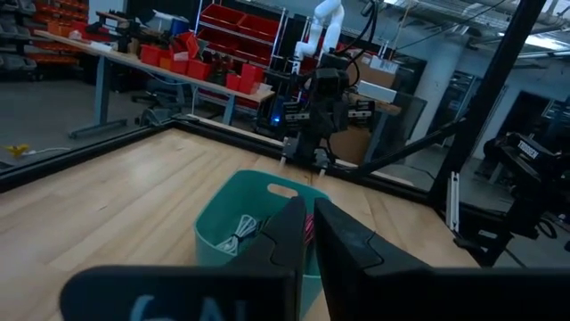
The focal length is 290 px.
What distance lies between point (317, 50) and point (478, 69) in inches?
154.92

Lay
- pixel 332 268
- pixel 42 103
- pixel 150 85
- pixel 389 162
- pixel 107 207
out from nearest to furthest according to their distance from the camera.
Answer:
pixel 332 268
pixel 107 207
pixel 389 162
pixel 42 103
pixel 150 85

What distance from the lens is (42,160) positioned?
1.361 feet

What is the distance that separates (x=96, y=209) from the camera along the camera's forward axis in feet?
1.228

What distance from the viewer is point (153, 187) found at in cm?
46.6

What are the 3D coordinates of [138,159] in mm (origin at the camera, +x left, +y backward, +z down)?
(281, -545, -8)

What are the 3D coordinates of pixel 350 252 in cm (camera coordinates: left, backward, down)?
(-1.5, -6.7, 2.1)

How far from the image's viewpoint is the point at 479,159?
527.9 centimetres

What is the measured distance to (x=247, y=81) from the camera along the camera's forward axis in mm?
2237

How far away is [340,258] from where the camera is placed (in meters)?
0.074

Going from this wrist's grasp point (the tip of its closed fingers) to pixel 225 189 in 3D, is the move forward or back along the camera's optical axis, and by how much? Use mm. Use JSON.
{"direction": "forward", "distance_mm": 274}

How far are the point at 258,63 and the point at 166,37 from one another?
6.034 ft

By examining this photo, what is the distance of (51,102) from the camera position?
3054 millimetres

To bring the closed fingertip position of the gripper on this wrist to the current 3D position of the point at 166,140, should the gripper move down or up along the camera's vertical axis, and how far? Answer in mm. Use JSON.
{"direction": "up", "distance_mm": 73}

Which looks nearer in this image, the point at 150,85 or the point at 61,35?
the point at 61,35

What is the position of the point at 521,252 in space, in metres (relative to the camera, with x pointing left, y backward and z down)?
(-2.352, -2.859, 0.897)

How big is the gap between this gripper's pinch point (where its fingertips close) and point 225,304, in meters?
0.077

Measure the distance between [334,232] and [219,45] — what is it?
15.423 ft

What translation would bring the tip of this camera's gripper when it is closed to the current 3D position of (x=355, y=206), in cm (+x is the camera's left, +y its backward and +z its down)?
(-14.1, -52.3, 7.6)

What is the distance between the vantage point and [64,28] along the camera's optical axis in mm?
2277

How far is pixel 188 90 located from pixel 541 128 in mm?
5649

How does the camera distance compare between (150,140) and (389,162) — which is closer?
(150,140)

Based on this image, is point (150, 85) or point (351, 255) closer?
point (351, 255)

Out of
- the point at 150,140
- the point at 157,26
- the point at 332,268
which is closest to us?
the point at 332,268

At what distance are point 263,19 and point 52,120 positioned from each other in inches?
120.42

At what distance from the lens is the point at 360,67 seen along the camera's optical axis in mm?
2563

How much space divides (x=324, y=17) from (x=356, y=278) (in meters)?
2.350
